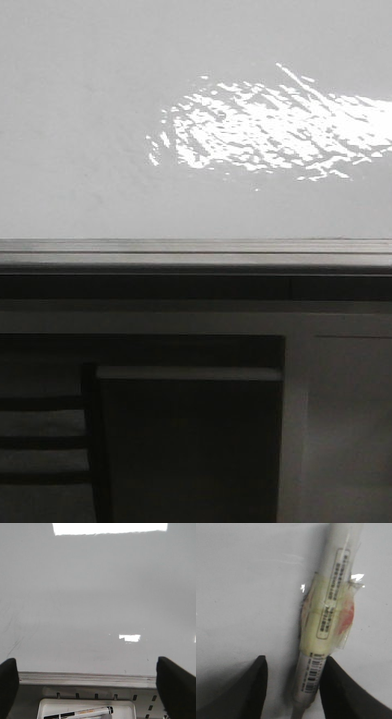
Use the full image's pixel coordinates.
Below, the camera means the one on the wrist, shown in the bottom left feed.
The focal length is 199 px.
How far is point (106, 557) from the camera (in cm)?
30.5
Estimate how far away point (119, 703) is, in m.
0.426
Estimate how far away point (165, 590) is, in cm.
30.2
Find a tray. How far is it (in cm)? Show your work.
Pixel: (48, 704)
Edges: (38, 708), (135, 708)
Size in pixels = 135 - 38 = 97 px
Real size ≈ 19.9 cm
Distance from the camera = focal length · real size / size in pixels = 199 · 19.9 / 97 = 40.8 cm
